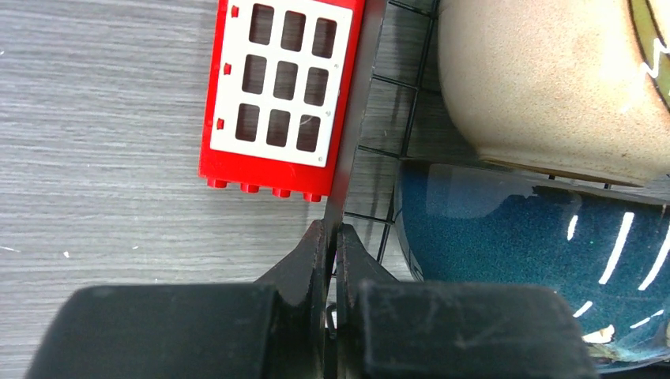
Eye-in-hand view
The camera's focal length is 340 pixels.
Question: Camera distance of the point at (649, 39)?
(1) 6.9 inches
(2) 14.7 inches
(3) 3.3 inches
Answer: (3) 3.3 inches

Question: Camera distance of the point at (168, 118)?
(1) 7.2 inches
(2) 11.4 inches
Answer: (1) 7.2 inches

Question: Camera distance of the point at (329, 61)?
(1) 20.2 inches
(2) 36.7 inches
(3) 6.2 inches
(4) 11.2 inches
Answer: (3) 6.2 inches

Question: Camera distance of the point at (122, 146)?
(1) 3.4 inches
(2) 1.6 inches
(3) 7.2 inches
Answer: (3) 7.2 inches

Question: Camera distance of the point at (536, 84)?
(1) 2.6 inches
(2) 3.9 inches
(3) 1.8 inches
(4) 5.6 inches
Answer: (2) 3.9 inches

